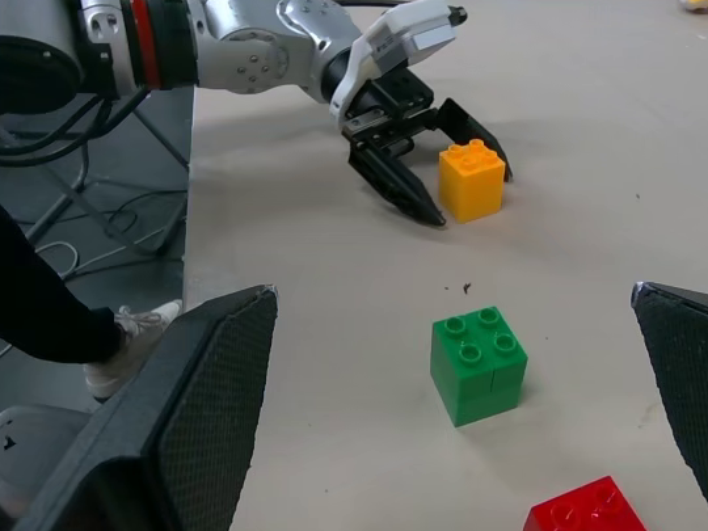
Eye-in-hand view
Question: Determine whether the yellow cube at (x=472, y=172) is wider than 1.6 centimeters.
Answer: yes

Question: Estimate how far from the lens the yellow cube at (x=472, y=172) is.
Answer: 30.8 centimeters

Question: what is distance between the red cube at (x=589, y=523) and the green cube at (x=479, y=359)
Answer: 6.6 centimeters

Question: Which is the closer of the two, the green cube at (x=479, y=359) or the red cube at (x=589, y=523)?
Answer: the red cube

